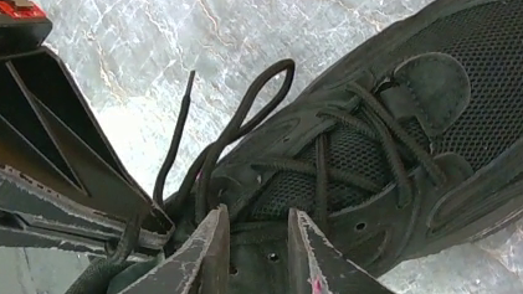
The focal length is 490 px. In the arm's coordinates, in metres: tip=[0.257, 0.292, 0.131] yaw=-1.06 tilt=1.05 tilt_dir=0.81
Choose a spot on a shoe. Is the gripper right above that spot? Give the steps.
Shoe: pixel (456, 118)
Going straight down, the gripper lands at: (278, 223)
Gap right in the picture ≈ 0.054 m
Gap up in the picture ≈ 0.034 m
Picture right, in the arm's axes = (cos(yaw), sin(yaw)) = (cos(-1.06), sin(-1.06)) = (0.489, -0.872)
Picture up, in the arm's axes = (-sin(yaw), cos(yaw)) = (0.872, 0.489)
Move = gap right * picture right + gap up * picture up = 0.054 * (0.489, -0.872) + 0.034 * (0.872, 0.489) = (0.056, -0.030) m
New position = tip + move = (0.257, 0.292) + (0.056, -0.030) = (0.313, 0.262) m
Distance to move = sqrt(0.056^2 + (-0.030)^2) = 0.064 m
Lined up (within 0.02 m)? 0.064 >= 0.02, so no
